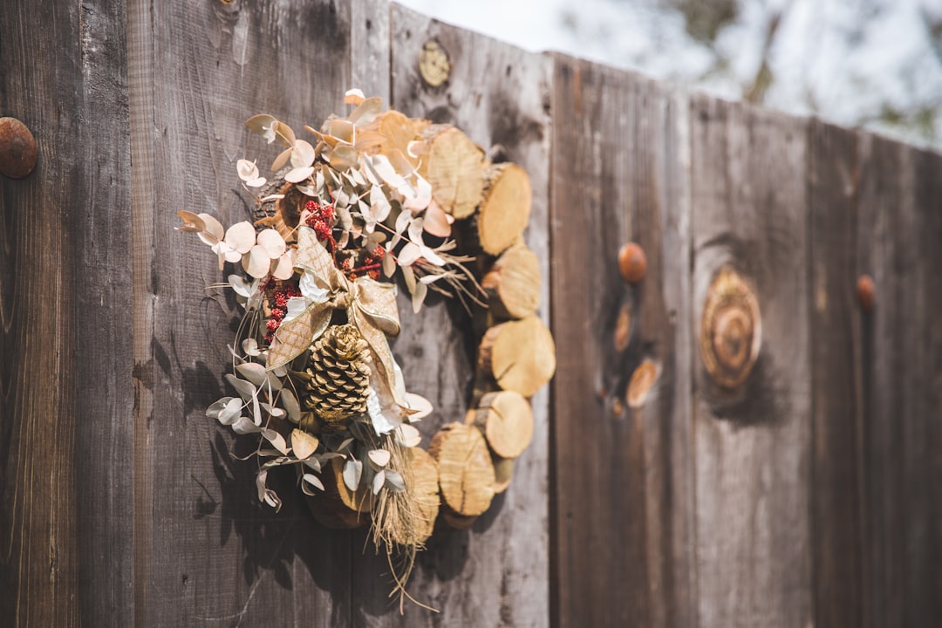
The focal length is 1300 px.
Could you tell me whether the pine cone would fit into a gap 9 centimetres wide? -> Yep
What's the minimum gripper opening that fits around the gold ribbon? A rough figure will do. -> From the image, the width of the gold ribbon is estimated at 9 centimetres.
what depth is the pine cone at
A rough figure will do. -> The camera depth at the pine cone is 80 centimetres.
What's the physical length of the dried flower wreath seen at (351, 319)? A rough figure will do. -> Measured along its longest side, the dried flower wreath seen at (351, 319) is about 34 centimetres.
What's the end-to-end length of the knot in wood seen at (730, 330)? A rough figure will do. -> End to end, the knot in wood seen at (730, 330) spans about 11 centimetres.
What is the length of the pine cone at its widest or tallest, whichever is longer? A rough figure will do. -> The maximum extent of the pine cone is roughly 6 centimetres.
